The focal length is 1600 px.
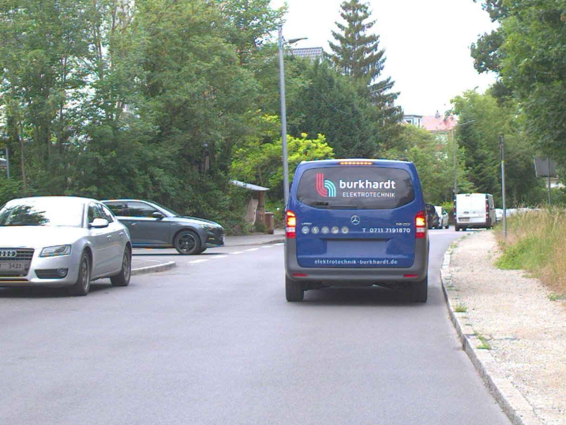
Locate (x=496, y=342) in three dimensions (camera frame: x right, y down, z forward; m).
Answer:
(1.95, 1.19, 14.70)

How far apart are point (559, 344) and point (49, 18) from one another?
3798cm

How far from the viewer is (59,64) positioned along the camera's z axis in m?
48.9

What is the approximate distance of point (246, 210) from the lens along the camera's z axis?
2495 inches

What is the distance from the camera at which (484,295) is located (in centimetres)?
2138

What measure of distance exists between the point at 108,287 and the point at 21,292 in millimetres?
1881

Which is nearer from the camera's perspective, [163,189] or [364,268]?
[364,268]

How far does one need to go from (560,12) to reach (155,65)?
22.4 m

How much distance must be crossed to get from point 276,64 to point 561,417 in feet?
161

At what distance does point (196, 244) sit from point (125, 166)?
11.3 meters

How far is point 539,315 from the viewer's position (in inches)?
696

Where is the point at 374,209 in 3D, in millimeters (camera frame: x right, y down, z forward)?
(1136, -32, 19967)

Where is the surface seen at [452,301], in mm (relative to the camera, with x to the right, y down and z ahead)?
(2300, 1188, 21683)

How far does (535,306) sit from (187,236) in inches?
896

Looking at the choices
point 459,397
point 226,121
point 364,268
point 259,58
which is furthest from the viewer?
point 259,58

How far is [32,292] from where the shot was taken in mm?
23283

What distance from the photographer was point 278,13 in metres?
59.6

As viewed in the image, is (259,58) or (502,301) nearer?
(502,301)

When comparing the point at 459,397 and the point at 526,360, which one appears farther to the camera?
the point at 526,360

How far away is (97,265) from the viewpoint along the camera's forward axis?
22342 mm

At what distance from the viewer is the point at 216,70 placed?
54.1 m

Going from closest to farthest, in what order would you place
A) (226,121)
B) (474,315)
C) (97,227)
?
(474,315) < (97,227) < (226,121)

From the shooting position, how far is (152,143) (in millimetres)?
51841
